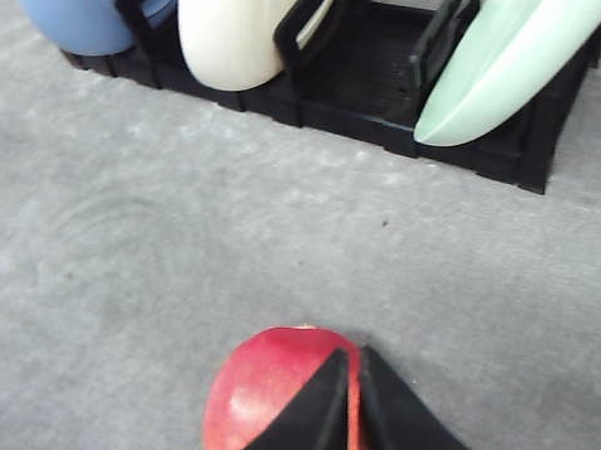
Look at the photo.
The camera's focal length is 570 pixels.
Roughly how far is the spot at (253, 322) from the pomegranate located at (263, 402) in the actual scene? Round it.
11 cm

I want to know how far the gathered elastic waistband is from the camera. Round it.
There isn't a gathered elastic waistband in this view.

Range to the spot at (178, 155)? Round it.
42 cm

